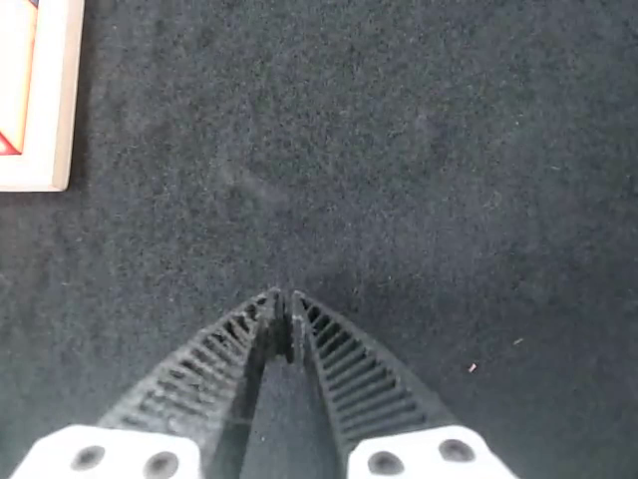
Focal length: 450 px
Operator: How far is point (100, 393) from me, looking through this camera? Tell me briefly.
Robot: Point (100, 393) is at a depth of 0.144m.
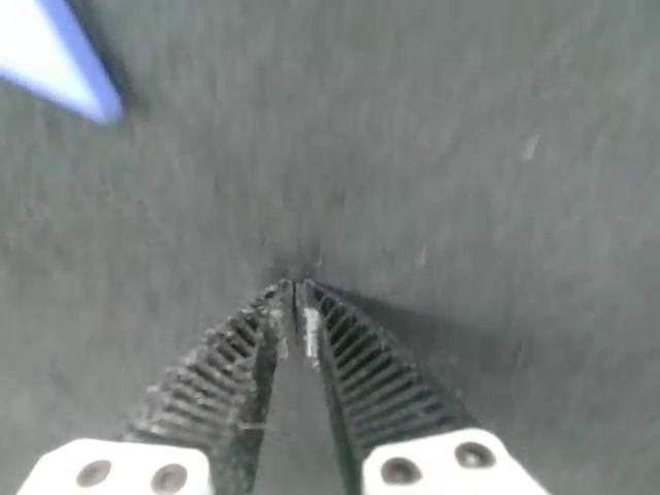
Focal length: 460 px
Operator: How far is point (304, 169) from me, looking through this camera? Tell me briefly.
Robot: Point (304, 169) is at a depth of 0.096m.
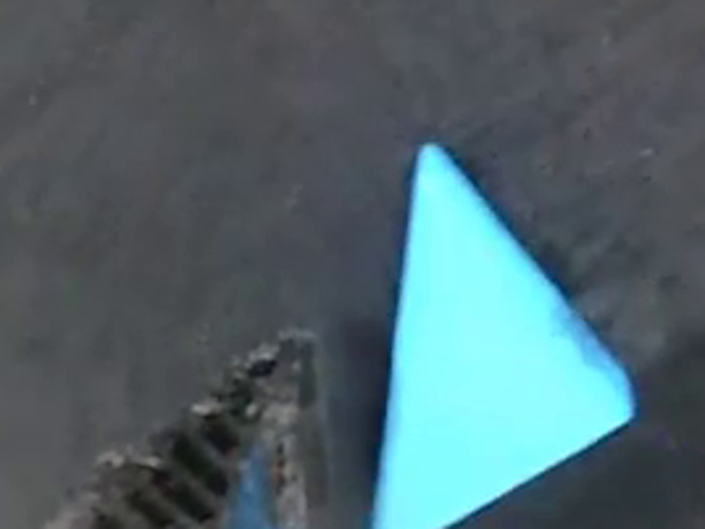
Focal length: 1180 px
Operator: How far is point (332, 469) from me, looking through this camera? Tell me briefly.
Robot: Point (332, 469) is at a depth of 0.140m.
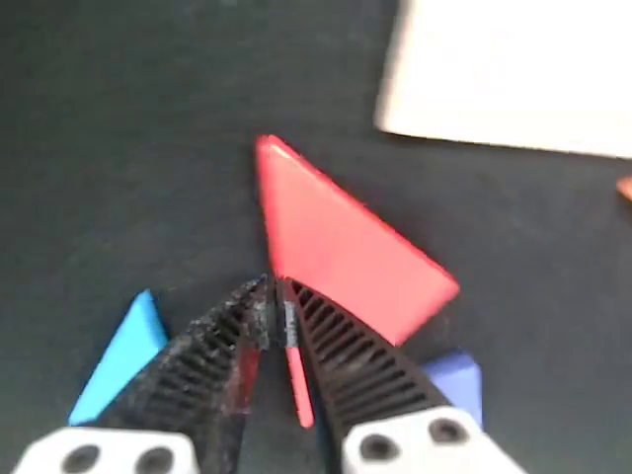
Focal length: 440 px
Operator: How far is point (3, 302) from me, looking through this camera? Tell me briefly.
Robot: Point (3, 302) is at a depth of 0.126m.
